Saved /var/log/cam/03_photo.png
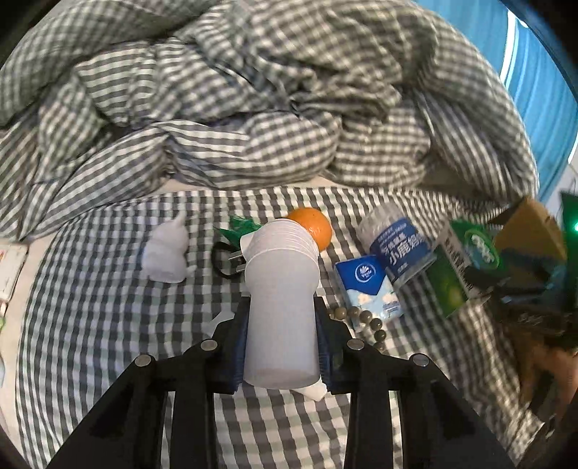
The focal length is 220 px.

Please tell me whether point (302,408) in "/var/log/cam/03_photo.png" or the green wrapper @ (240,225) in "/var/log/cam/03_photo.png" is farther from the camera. The green wrapper @ (240,225) in "/var/log/cam/03_photo.png".
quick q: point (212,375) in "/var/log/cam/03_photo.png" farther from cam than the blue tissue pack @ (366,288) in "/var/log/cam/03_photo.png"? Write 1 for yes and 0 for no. 0
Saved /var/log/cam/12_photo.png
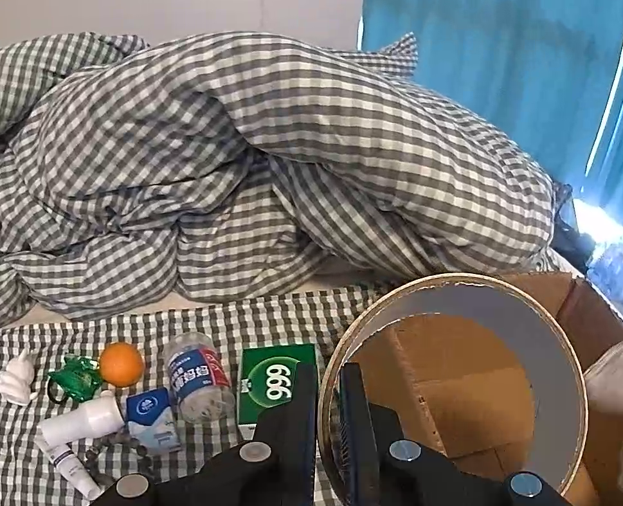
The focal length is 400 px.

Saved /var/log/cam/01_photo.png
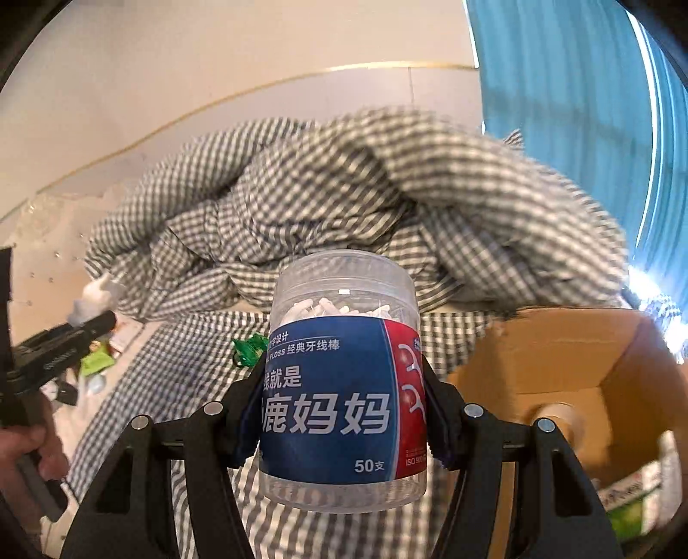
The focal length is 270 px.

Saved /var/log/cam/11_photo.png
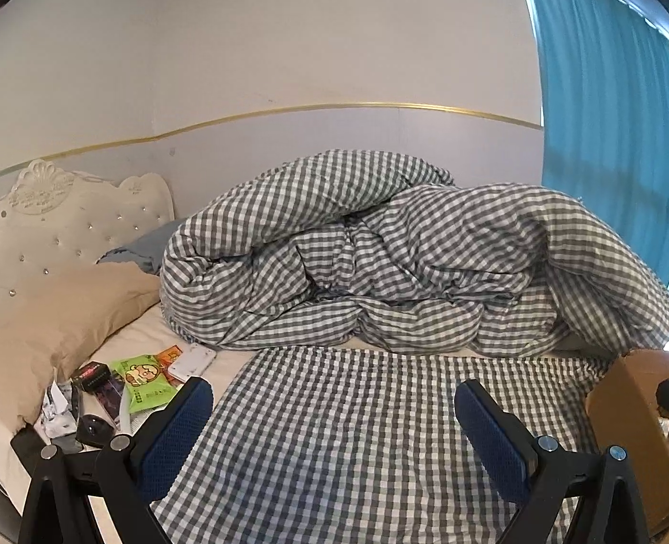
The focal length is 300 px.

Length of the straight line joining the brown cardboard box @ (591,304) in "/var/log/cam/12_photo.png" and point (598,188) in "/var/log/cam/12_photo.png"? About 2.148 m.
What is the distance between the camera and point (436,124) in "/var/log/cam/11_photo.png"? About 1.152 m.
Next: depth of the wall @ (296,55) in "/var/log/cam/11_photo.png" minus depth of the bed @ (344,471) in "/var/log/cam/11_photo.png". About 0.787 m.
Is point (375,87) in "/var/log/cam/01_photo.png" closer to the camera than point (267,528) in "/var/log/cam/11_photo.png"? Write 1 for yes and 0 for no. 0
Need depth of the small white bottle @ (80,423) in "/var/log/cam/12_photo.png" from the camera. About 0.344 m.
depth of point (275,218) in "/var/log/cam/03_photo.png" About 0.273 m.
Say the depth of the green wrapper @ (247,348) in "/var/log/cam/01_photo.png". About 0.412 m.
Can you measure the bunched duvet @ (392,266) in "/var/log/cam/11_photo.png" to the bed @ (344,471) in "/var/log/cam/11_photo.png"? About 0.371 m.
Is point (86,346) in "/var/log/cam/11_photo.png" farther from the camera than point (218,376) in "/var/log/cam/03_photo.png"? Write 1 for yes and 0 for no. 1
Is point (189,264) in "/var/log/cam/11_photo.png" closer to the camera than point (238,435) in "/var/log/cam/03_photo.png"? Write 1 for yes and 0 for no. 0
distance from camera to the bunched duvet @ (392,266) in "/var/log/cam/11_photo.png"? About 0.556 m.
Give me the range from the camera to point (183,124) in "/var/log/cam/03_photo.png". About 0.242 m.
